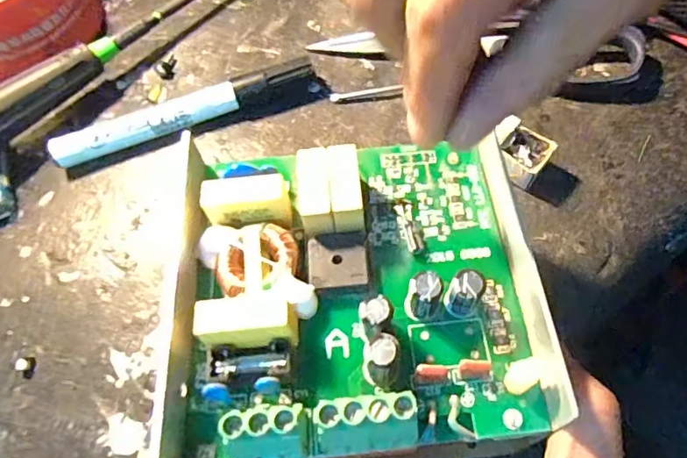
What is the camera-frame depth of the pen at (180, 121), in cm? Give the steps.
Opposite edges: (50, 156), (312, 68)
Physical size parallel to the image plane ≈ 14.7 cm
Size in pixels = √((312 − 50)² + (156 − 68)²) = 276 px
Focal length ≈ 520 px
Depth = focal length × physical size / size in pixels = 520 × 14.7 / 276 = 27.7 cm
